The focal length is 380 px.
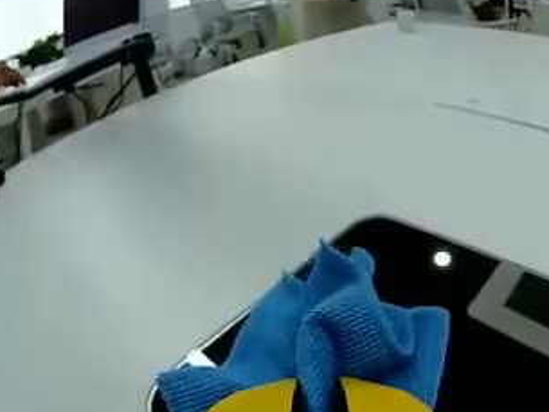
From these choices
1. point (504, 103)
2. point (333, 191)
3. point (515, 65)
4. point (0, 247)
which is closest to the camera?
point (333, 191)

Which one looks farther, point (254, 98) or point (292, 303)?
point (254, 98)

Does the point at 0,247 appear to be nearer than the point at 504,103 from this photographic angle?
Yes

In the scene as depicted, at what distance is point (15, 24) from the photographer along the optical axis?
3.070 metres

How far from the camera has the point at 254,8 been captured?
12.520 feet

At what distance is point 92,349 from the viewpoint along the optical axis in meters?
0.172

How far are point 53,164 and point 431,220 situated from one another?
47.0cm

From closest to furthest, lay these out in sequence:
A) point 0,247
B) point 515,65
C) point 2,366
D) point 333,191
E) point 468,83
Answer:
point 2,366 → point 333,191 → point 0,247 → point 468,83 → point 515,65

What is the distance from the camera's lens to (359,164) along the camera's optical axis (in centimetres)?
28.0

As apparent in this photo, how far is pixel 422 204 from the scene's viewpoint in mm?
222

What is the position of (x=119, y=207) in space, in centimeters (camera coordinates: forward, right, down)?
(29.9, -13.0, 0.1)

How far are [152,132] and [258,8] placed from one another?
3.967 metres

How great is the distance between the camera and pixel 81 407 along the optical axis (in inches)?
5.59

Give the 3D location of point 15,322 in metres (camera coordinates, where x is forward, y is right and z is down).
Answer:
(0.198, -0.173, 0.076)

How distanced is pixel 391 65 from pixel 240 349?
506 mm

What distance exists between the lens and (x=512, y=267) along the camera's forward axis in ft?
0.513

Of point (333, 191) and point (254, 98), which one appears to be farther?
point (254, 98)

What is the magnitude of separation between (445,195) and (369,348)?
15.1 centimetres

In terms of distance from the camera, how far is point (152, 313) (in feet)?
0.618

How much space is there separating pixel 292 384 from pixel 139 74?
82.9 centimetres

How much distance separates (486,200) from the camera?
0.211 m

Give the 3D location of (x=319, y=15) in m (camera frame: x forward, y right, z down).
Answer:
(3.400, 0.424, -1.902)

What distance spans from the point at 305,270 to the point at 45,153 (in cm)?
50.9
